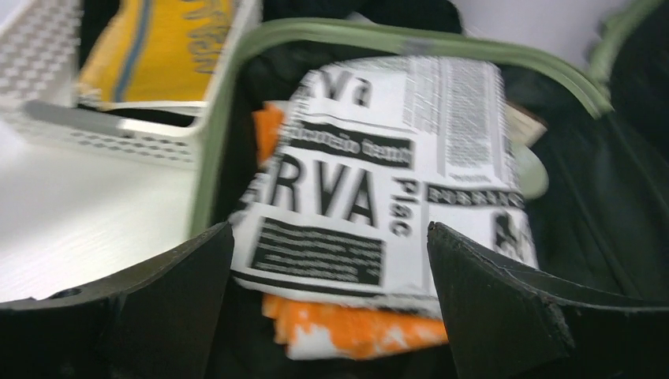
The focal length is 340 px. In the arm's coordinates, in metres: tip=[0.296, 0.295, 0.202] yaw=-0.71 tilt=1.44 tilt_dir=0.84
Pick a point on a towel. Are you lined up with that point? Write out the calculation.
Towel: pixel (147, 70)
Going straight down, the gripper lands at: (305, 298)
Error right in the image ≈ -0.174 m
Error up in the image ≈ 0.227 m
Image right, in the arm's axes = (cos(yaw), sin(yaw)) = (cos(-0.71), sin(-0.71)) = (0.758, -0.652)
Image up, in the arm's axes = (-sin(yaw), cos(yaw)) = (0.652, 0.758)
Move = error right × image right + error up × image up = -0.174 × (0.758, -0.652) + 0.227 × (0.652, 0.758) = (0.016, 0.286) m
Goal = tip + move = (0.296, 0.295) + (0.016, 0.286) = (0.312, 0.581) m
Length of the move = √(0.016² + 0.286²) = 0.286 m
Lined up (within 0.02 m)? 0.286 ≥ 0.02, so no
